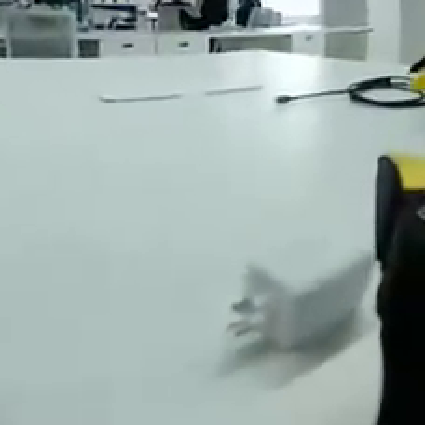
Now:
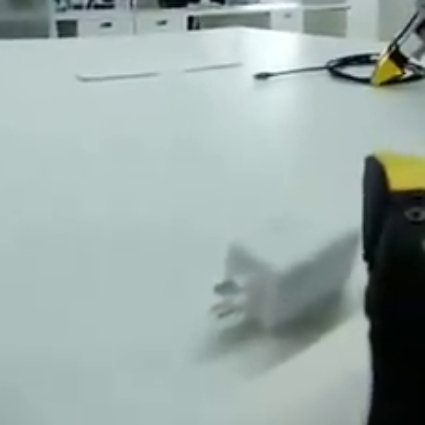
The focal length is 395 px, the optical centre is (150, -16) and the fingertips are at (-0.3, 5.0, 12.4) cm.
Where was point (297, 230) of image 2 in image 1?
[314, 250]
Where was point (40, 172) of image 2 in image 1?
[56, 189]
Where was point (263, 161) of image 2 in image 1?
[282, 183]
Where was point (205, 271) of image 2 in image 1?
[222, 290]
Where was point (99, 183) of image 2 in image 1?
[116, 203]
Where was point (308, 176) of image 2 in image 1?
[326, 198]
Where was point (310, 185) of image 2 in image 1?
[328, 207]
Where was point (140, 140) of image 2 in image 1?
[159, 162]
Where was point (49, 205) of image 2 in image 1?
[63, 222]
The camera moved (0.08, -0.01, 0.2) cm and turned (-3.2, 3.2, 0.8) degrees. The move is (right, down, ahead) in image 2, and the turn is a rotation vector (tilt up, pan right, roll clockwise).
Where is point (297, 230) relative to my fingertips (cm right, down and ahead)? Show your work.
Match in image 1: (314, 250)
Lens distortion: too large to triangulate
Depth by eye ≈ 12.4 cm
Right of the camera ≈ 5.7 cm
Down from the camera ≈ 9.6 cm
Offset = (right, down, depth) - fingertips = (5.7, 9.6, 12.4) - (-0.3, 5.0, 12.4) = (6.0, 4.6, 0.0) cm
Would the fingertips close on that exact spot? no
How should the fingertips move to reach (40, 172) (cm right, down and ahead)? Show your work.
Match in image 1: (56, 189)
Lens distortion: too large to triangulate
Depth by eye ≈ 26.4 cm
Right of the camera ≈ -8.3 cm
Down from the camera ≈ 14.1 cm
Offset = (right, down, depth) - fingertips = (-8.3, 14.1, 26.4) - (-0.3, 5.0, 12.4) = (-8.0, 9.1, 14.0) cm
Would the fingertips close on that exact spot? no
